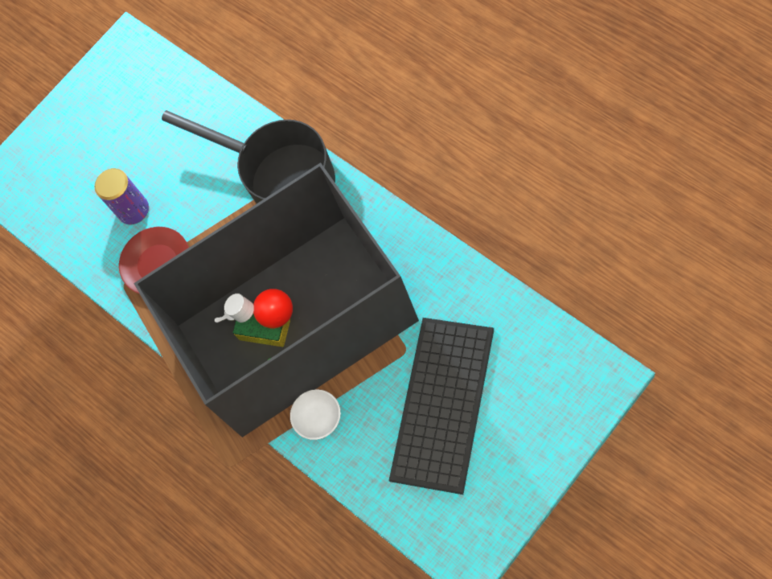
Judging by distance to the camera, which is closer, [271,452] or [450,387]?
[450,387]

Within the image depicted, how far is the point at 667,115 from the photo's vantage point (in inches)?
117.64

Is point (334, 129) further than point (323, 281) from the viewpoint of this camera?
Yes

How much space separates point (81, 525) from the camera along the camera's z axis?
2.852 meters

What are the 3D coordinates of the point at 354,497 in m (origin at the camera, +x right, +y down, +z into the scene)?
(-0.055, 0.359, 2.043)

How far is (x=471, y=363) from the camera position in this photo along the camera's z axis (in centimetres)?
208.0

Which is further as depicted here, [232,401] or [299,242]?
[299,242]

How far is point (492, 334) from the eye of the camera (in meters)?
2.095

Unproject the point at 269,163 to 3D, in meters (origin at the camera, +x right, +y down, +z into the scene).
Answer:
(-0.226, -0.245, 2.302)

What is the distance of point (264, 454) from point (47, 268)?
805 mm

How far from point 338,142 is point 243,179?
3.059ft

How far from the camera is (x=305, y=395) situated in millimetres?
2100

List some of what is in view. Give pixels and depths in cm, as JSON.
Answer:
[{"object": "can", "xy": [121, 196], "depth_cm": 220.4}, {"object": "cylinder", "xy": [239, 308], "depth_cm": 206.6}]

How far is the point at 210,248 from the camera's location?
205.0 cm

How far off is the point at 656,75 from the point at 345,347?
1407 mm

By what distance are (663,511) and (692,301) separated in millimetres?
506

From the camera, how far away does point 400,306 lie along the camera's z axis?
203.7 cm

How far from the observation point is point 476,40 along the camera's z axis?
3.158 meters
